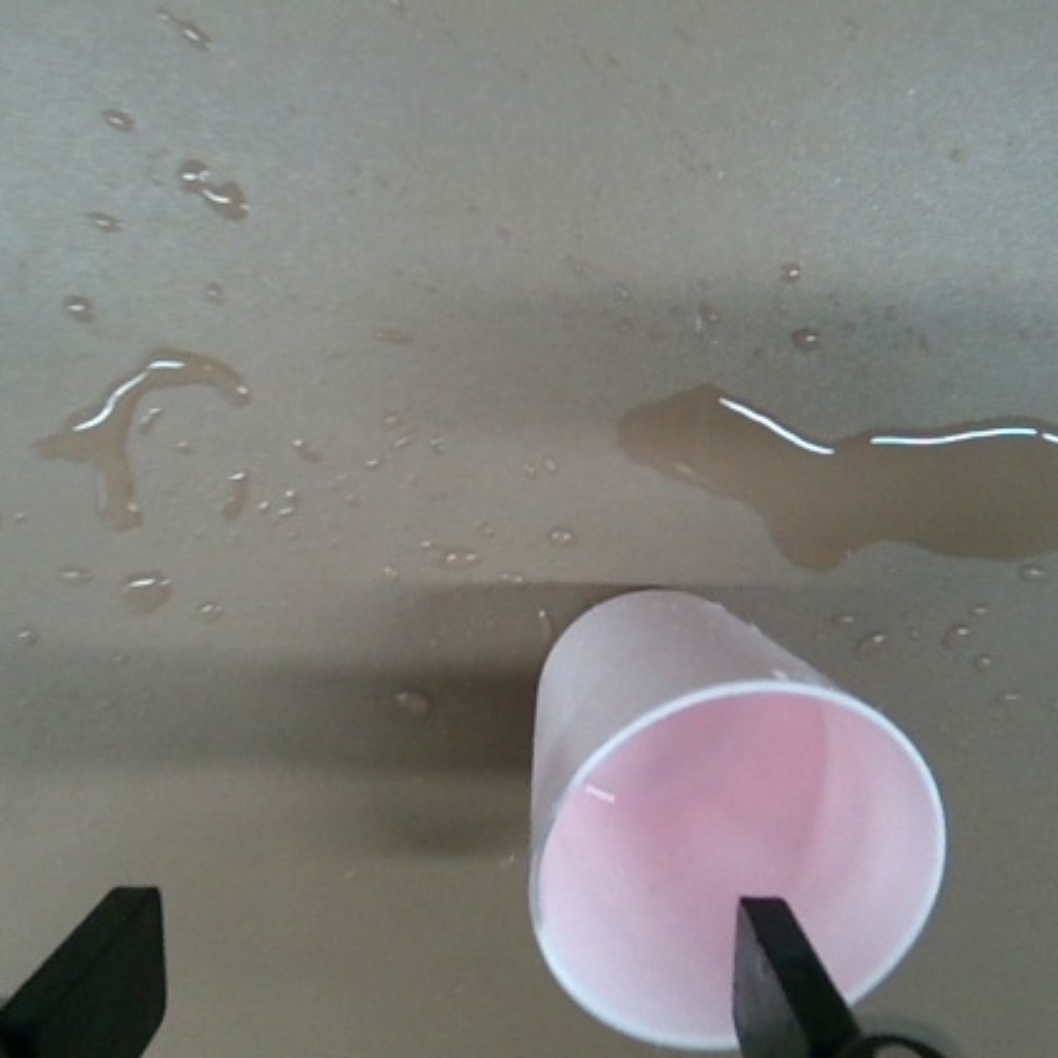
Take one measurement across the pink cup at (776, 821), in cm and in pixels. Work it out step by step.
Physical size ≈ 7.6 cm
Endpoints: (531, 816), (942, 826)
Apparent size = sqrt((942 - 531)^2 + (826 - 816)^2) = 411 px
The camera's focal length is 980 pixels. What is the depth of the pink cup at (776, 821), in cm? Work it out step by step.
Depth = focal length * physical size / apparent size = 980 * 7.6 / 411 = 18.1 cm
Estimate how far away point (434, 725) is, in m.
0.255
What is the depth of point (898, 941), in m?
0.187
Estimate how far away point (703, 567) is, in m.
0.247
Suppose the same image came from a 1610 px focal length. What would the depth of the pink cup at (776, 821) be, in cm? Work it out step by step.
Depth = focal length * physical size / apparent size = 1610 * 7.6 / 411 = 29.8 cm
